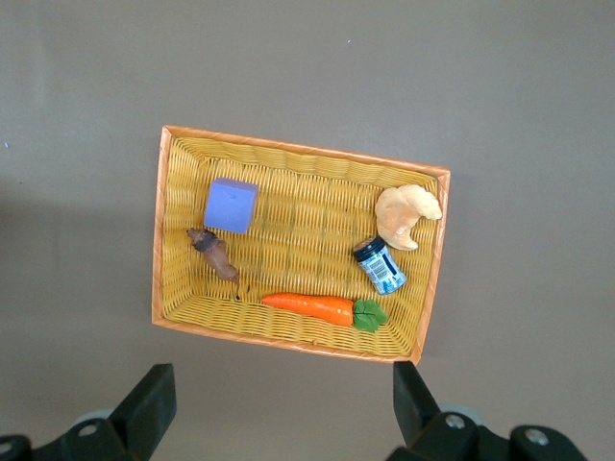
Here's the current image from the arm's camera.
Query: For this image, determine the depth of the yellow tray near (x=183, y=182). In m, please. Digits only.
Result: 0.537
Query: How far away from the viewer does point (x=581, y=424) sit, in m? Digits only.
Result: 0.606
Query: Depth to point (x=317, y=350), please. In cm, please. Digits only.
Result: 53.4
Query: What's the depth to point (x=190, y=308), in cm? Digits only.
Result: 56.1
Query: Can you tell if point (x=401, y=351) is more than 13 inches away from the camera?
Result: yes
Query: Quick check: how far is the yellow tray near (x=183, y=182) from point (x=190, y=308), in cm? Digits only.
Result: 18.9
